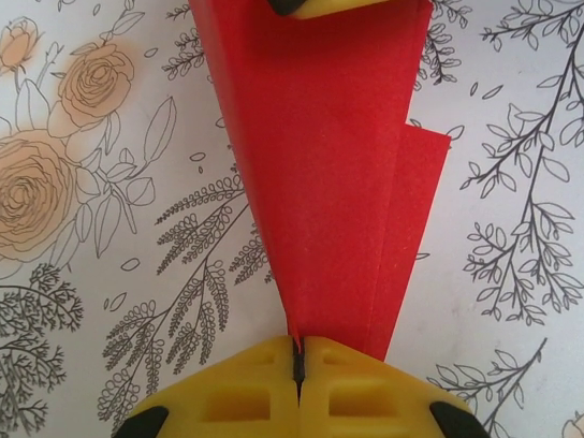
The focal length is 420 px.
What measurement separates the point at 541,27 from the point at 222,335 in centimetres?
11.1

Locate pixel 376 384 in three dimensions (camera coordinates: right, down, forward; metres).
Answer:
(0.014, 0.028, 0.071)

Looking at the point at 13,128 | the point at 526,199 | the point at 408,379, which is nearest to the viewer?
the point at 408,379

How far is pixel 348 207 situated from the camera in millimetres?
98

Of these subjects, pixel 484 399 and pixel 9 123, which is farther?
pixel 9 123

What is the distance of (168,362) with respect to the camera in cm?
10.6

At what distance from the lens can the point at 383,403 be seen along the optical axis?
0.071 m

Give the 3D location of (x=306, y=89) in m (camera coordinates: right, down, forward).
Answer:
(0.004, -0.032, 0.102)

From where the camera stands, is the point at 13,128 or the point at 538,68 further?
the point at 13,128

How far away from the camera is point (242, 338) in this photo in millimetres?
103

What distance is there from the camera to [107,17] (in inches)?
5.33

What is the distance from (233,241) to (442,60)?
72mm

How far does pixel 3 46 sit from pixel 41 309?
0.095m

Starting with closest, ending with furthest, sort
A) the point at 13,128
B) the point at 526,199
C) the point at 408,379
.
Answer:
the point at 408,379 < the point at 526,199 < the point at 13,128

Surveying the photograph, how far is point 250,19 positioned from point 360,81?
33 millimetres

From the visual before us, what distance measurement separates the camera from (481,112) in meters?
0.102

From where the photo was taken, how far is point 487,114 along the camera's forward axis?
10.2 cm

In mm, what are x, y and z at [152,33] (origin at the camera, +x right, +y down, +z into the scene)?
(-44, -59, 130)

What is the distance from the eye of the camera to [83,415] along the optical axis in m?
0.108

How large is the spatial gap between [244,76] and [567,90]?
7.9cm

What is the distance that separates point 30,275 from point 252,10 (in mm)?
97

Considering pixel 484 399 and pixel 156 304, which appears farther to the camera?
pixel 156 304

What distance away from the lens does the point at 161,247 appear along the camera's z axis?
113 millimetres
